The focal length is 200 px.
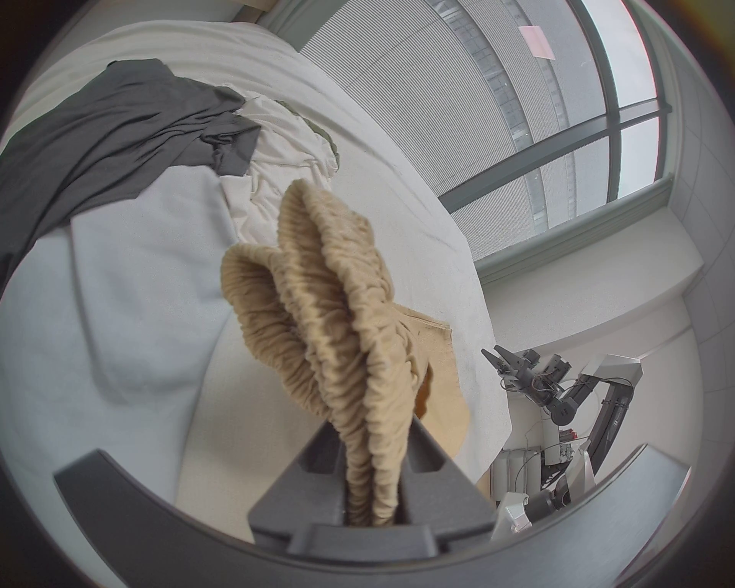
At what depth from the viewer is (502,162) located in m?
1.041

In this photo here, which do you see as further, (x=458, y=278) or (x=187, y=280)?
(x=458, y=278)

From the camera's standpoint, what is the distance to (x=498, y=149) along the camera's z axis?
981 millimetres

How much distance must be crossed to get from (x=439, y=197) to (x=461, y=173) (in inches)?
9.47

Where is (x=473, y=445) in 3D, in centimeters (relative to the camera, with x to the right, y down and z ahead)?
(26.8, 38.0, 38.5)

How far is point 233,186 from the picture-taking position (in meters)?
0.132

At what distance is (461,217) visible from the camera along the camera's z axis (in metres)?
1.367

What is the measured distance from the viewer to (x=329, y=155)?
0.261 meters

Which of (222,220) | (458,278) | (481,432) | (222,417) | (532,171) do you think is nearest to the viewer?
(222,417)

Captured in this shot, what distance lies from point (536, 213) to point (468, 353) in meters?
1.535

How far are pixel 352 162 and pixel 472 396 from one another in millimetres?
655

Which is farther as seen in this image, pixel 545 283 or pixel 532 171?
pixel 545 283

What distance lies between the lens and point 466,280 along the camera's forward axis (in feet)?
2.796

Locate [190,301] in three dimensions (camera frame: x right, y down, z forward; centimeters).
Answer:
(-12.3, 0.5, 11.0)

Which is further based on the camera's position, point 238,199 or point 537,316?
point 537,316

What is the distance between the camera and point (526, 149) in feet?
3.018

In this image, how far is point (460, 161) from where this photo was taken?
109.2 cm

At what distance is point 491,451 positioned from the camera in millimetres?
483

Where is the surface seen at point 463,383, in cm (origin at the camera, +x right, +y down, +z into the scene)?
(23.9, 22.1, 43.6)

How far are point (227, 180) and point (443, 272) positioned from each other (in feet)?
1.925

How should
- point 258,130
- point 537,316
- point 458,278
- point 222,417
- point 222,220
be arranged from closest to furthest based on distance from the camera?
point 222,417
point 222,220
point 258,130
point 458,278
point 537,316

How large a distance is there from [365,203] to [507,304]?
1949 millimetres

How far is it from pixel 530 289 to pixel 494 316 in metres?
0.436
